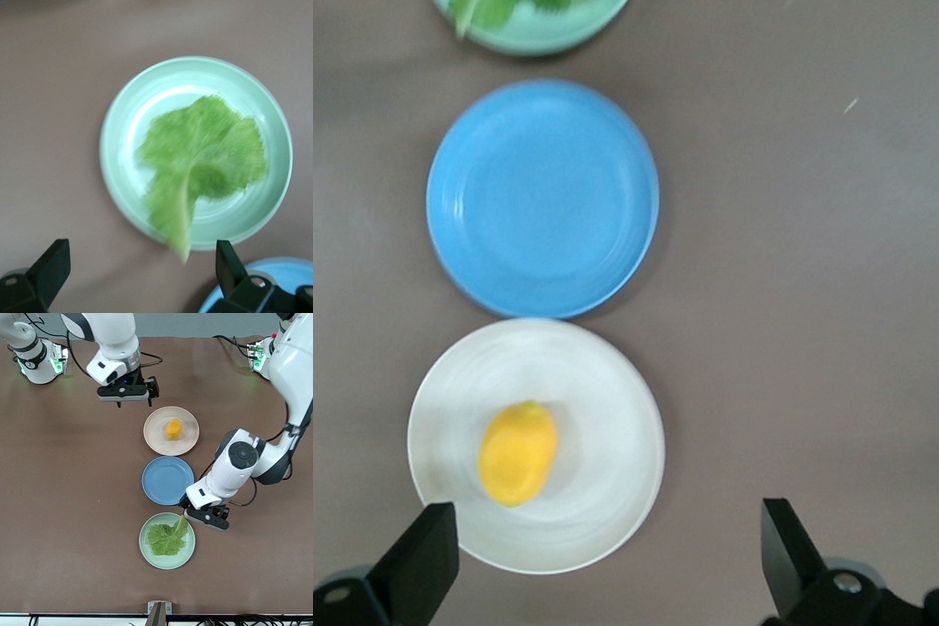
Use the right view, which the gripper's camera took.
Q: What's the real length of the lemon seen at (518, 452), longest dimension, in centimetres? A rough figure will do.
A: 9 cm.
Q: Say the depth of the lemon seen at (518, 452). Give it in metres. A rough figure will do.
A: 0.41 m.
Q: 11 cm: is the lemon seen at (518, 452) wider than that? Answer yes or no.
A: No.
